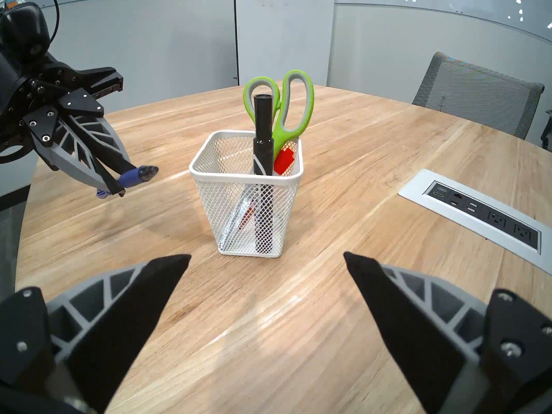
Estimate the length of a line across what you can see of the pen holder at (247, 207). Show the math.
Real span ≈ 13.6 cm
Edge pixels: (239, 255), (248, 131)
Span in pixels = √((248 - 239)² + (255 - 131)²) = 124 px
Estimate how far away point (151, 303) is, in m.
0.083
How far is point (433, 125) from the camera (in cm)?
64.4
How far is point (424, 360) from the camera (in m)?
0.061
